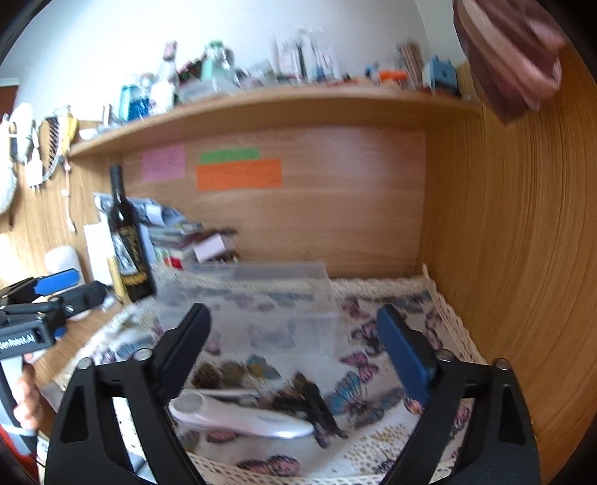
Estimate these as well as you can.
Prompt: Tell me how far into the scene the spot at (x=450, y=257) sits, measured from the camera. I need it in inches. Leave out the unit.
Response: 12.8

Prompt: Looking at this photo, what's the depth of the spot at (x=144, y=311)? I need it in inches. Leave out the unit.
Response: 14.5

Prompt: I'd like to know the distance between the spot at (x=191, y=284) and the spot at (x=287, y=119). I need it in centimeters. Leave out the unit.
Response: 37.2

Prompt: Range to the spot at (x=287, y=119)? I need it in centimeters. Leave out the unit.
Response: 35.6

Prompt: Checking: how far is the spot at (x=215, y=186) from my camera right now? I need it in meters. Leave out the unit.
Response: 0.499

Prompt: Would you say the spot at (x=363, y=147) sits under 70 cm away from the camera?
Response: Yes

